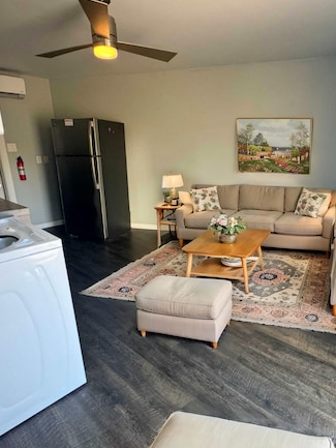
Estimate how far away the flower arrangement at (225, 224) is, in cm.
324.8
